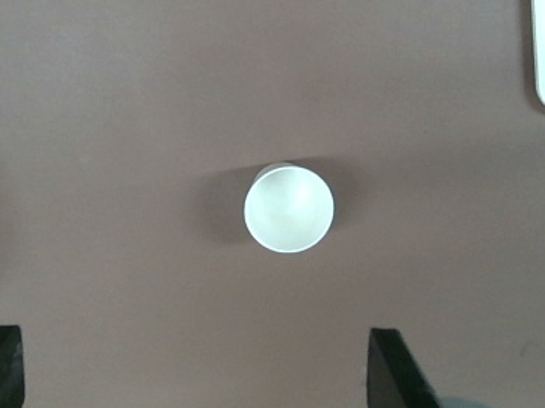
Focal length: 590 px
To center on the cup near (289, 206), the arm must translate right.
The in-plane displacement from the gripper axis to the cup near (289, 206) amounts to 6 centimeters to the right and 3 centimeters down.
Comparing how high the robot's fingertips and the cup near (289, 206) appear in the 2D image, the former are lower.
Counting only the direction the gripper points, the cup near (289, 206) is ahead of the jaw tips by 37 centimeters.
